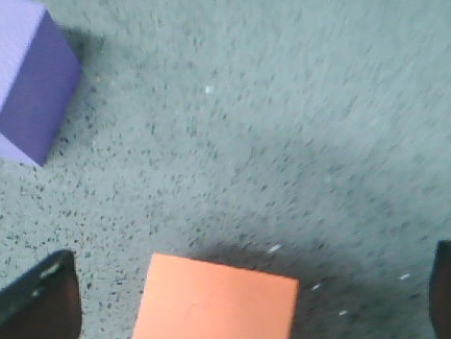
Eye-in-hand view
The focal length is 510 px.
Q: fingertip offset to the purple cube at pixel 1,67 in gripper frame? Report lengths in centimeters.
Looks like 11 cm to the left, 2 cm up and 12 cm forward.
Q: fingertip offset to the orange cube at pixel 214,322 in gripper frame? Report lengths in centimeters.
Looks like 2 cm to the left, 6 cm down and 6 cm forward.
